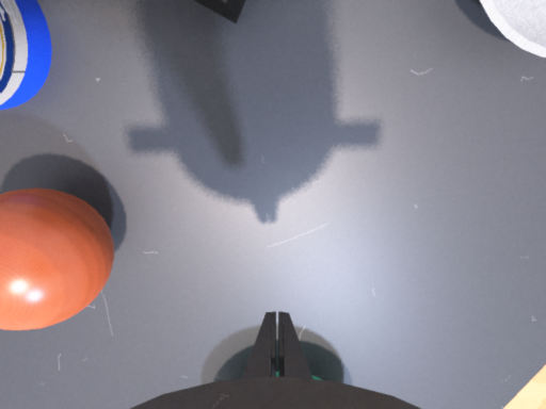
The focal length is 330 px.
<question>The gripper must shift which way to line up with the ball, left or right?</question>
<answer>left</answer>
<question>Which is nearer the fingertip pads, the spot at column 90, row 109 or the spot at column 295, row 293?</question>
<answer>spot at column 295, row 293</answer>
<question>What's the distance from my viewpoint to the ball? [inches] Roughly is fine. Digits only.</question>
<answer>5</answer>
<question>to get to the spot at column 211, row 42, which way does the gripper go and how far on each axis
[inches] Roughly is fine.</question>
<answer>left 1 / up 4 / forward 1</answer>
<question>up or down in the cam view to aim at the ball</question>
<answer>up</answer>
